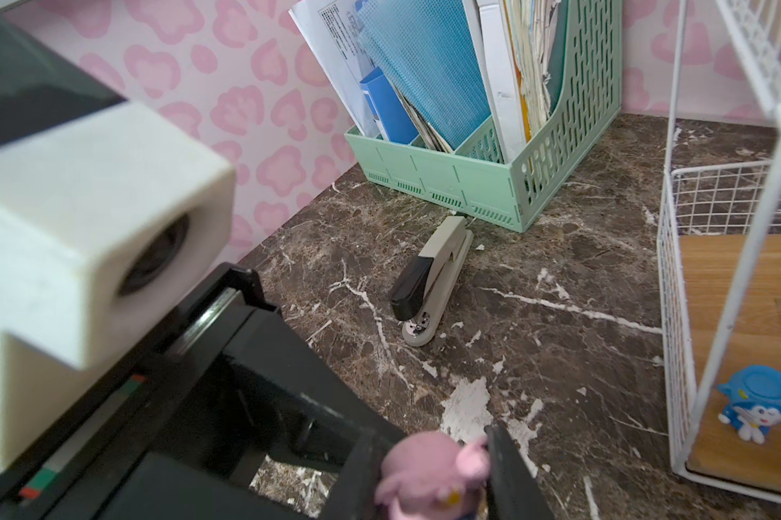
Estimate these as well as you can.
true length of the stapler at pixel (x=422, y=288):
14.0 centimetres
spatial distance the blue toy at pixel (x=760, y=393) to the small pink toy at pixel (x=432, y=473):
22.2 centimetres
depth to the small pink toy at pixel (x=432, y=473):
8.5 centimetres
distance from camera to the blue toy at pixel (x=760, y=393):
20.2 centimetres
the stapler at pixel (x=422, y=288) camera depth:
35.5 centimetres
